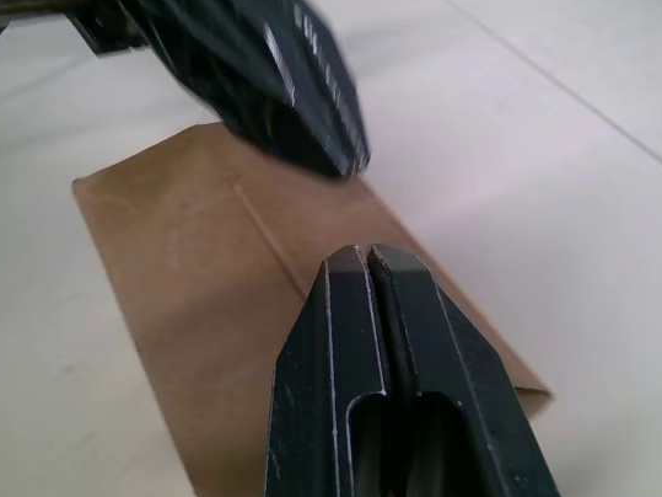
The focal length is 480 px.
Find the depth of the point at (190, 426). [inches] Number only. 3.8
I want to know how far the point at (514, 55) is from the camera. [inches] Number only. 11.1
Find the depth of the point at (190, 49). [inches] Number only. 3.8
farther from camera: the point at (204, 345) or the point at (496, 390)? point at (204, 345)
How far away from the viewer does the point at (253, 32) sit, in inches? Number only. 3.6
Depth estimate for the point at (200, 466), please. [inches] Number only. 3.6
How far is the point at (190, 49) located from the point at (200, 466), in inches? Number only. 3.2
